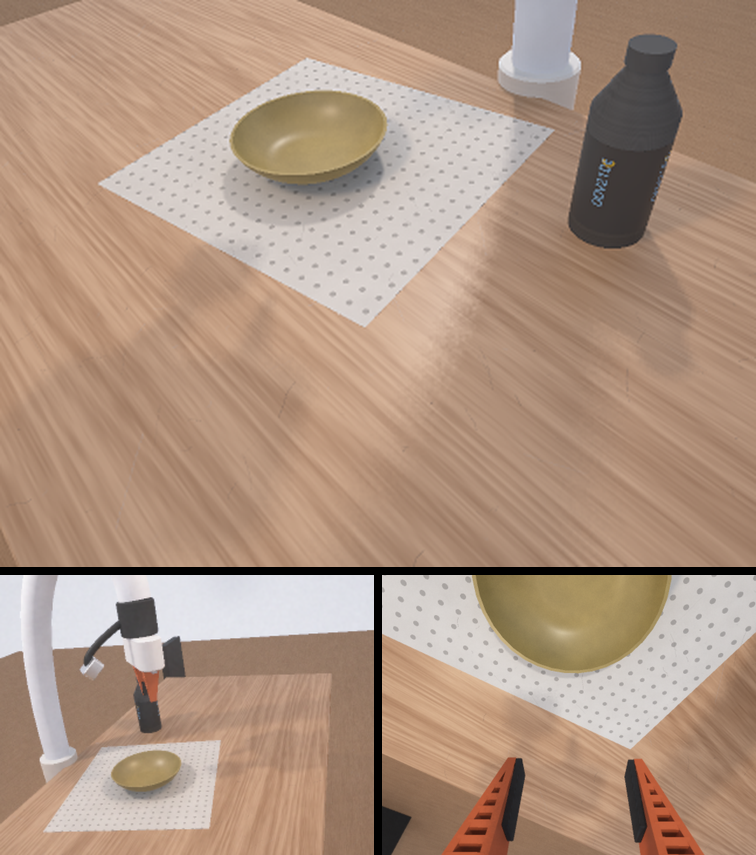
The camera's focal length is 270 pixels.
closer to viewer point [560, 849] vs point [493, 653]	point [493, 653]
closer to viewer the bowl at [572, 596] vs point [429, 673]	the bowl at [572, 596]
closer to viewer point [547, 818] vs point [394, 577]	point [394, 577]
